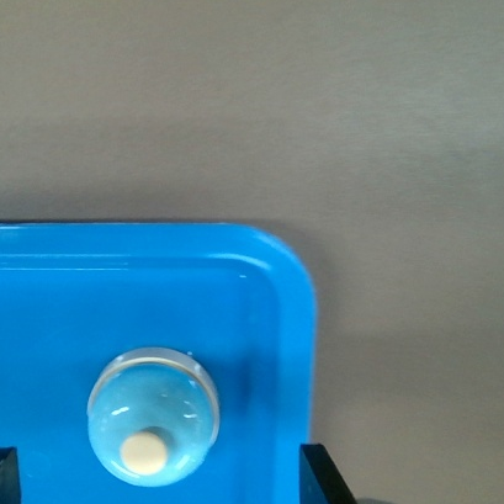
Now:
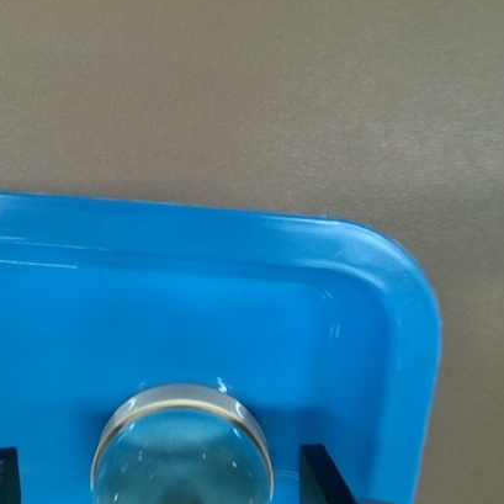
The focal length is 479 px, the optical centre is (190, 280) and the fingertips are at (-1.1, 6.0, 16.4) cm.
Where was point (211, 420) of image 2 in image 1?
[168, 370]
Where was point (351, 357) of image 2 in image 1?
[263, 318]
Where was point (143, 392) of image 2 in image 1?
[123, 353]
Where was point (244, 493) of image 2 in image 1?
[193, 418]
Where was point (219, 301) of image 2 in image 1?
[171, 285]
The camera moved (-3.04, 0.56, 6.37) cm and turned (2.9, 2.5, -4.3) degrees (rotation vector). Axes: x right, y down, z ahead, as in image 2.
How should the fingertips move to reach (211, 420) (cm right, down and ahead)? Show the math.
Match in image 1: (168, 370)
Lens distortion: small
Corrected for the turn = (168, 370) rotated by (-2.9, -2.5, 4.3) degrees = (139, 393)
Shift in x = 139 - 211 = -72 px
Pixels from centre = 139 - 190 = -51 px
Depth = (focal length · move right - pixels from centre · move ahead) / shift = (479 · (-3.04) - (-51) · 6.37) / (-72) = (-1456.16 - (-324.87)) / (-72) = -1131.29 / (-72) = 15.7 cm
Right of the camera = (x - centre x) · depth / focal length = (211 - 190) · 15.7 / 479 = 0.7 cm
Down from the camera = (y - centre y) · depth / focal length = (420 - 280) · 15.7 / 479 = 4.6 cm
Offset = (right, down, depth) - fingertips = (0.7, 4.6, 15.7) - (-1.1, 6.0, 16.4) = (1.8, -1.4, -0.7) cm
Would the fingertips close on that exact spot? maybe
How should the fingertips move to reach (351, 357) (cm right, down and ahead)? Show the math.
Match in image 1: (263, 318)
Lens distortion: small
Corrected for the turn = (263, 318) rotated by (-2.9, -2.5, 4.3) degrees = (238, 347)
Shift in x = 238 - 351 = -113 px
Pixels from centre = 238 - 190 = 48 px
Depth = (focal length · move right - pixels from centre · move ahead) / shift = (479 · (-3.04) - 48 · 6.37) / (-113) = (-1456.16 - 305.76) / (-113) = -1761.92 / (-113) = 15.6 cm
Right of the camera = (x - centre x) · depth / focal length = (351 - 190) · 15.6 / 479 = 5.2 cm
Down from the camera = (y - centre y) · depth / focal length = (357 - 280) · 15.6 / 479 = 2.5 cm
Offset = (right, down, depth) - fingertips = (5.2, 2.5, 15.6) - (-1.1, 6.0, 16.4) = (6.3, -3.5, -0.8) cm
Would the fingertips close on that exact spot? no
